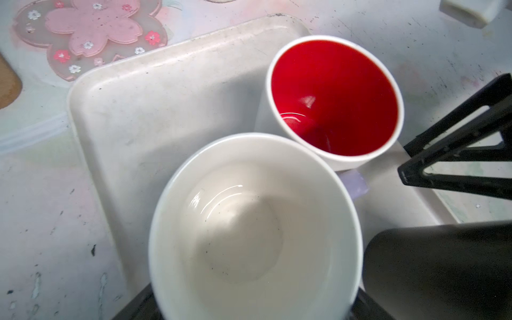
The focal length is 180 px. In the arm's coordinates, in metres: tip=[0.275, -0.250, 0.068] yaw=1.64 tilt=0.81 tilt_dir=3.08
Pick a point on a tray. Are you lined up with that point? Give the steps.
Tray: pixel (155, 104)
Spot straight below the gripper: (238, 264)
Offset right in the picture ≈ -0.084 m
Offset up in the picture ≈ 0.135 m
Picture right, in the arm's axes = (cos(yaw), sin(yaw)) = (cos(1.64), sin(1.64)) = (-0.069, 0.998)
Picture up, in the arm's axes = (-sin(yaw), cos(yaw)) = (-0.998, -0.069)
Move = offset right × picture right + offset up × picture up = -0.084 × (-0.069, 0.998) + 0.135 × (-0.998, -0.069) = (-0.129, -0.093) m
Target = tip + move = (0.275, -0.250) + (-0.129, -0.093) = (0.146, -0.343) m
Length of the move = √((-0.129)² + (-0.093)²) = 0.159 m
Lined up (within 0.02 m)? 0.159 ≥ 0.02, so no
